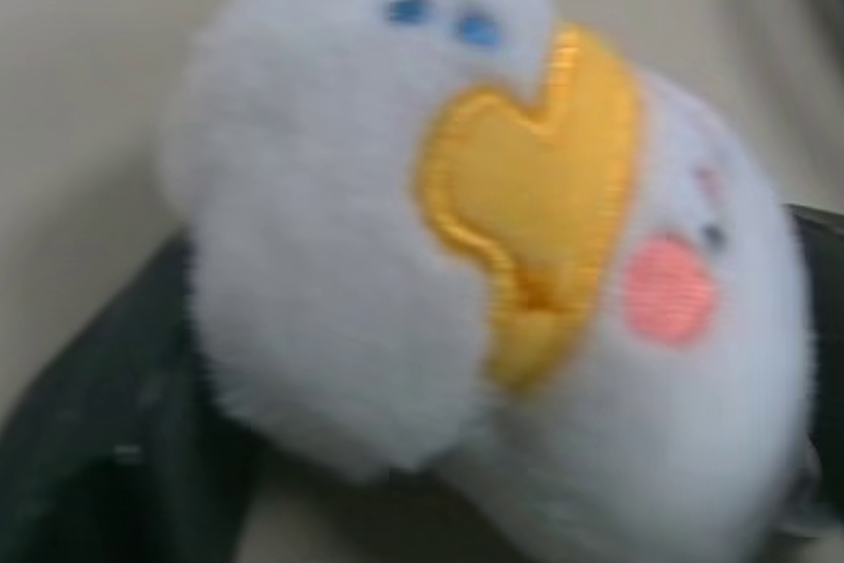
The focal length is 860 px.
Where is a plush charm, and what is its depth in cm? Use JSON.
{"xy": [498, 265], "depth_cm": 6.9}
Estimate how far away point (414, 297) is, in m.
0.07
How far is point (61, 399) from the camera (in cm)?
6.3
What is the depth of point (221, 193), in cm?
7.2
